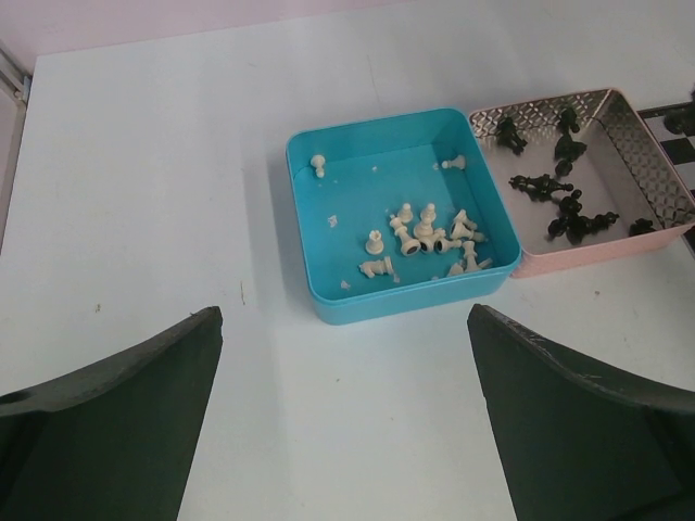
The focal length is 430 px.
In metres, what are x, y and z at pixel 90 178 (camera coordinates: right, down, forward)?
(-0.293, -0.096, 0.473)

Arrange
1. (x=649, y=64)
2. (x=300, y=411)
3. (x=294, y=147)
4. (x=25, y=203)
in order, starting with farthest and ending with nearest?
(x=649, y=64) > (x=25, y=203) > (x=294, y=147) > (x=300, y=411)

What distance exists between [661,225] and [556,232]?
0.11 meters

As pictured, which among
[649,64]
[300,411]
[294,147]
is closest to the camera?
[300,411]

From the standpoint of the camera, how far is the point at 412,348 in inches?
14.95

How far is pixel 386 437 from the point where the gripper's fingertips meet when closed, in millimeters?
238

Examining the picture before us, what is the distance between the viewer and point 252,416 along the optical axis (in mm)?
360

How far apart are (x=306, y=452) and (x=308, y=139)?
29.3 cm

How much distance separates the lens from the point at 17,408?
0.07 meters

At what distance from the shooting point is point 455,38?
21.74 inches

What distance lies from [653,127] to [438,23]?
0.29 meters

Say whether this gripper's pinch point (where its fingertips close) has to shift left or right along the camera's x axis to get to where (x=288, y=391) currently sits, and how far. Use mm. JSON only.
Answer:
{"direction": "left", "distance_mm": 53}

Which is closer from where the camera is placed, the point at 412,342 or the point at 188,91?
the point at 412,342

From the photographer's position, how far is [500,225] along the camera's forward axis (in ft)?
1.27

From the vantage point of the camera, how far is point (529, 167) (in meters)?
0.46

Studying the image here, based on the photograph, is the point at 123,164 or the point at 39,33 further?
the point at 39,33

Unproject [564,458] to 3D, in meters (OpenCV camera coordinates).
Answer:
(0.044, 0.040, 0.086)

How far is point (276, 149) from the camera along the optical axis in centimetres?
48.2

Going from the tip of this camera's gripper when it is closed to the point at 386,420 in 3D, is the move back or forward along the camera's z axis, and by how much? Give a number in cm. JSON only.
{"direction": "forward", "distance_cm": 20.5}

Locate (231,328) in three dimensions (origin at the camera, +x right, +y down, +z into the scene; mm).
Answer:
(-111, 60, 393)

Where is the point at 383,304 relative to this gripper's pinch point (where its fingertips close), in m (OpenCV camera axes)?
(0.030, 0.017, 0.215)

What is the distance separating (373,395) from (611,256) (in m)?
0.26

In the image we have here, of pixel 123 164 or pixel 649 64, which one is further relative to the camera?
pixel 649 64

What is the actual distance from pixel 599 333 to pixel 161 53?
0.61 m

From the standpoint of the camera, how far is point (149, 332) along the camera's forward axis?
0.39 m

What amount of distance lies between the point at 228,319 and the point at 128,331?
0.10 metres

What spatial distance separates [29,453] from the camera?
6.2cm
